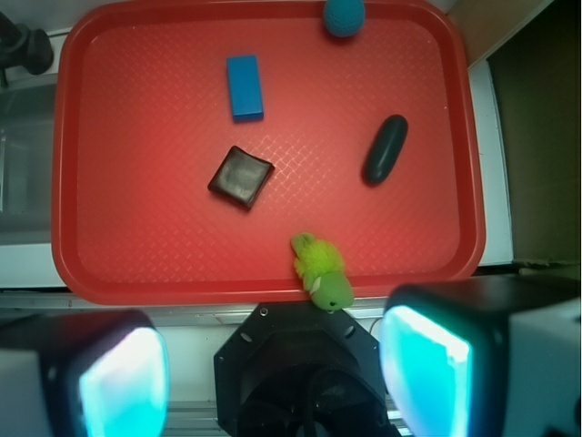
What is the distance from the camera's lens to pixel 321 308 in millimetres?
247

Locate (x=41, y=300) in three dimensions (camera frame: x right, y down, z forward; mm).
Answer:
(-243, 81, 293)

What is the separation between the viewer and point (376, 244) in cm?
29.0

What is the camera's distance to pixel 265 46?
300 mm

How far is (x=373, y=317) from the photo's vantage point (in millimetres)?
285

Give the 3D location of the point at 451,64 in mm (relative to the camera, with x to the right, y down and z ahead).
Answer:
(181, -164, 294)

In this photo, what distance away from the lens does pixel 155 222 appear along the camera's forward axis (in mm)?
289

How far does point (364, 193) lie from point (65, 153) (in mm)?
294

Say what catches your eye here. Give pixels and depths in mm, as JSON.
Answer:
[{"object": "green animal", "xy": [324, 273], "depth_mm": 252}, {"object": "red tray", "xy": [83, 181], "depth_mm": 290}]

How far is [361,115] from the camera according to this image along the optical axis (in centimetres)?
29.8

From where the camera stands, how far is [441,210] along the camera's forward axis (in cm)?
29.3

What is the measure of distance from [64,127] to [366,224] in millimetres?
309

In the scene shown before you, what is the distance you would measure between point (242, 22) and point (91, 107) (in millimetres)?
179

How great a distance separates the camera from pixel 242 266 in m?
0.29

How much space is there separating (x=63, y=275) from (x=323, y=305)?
24.1 cm
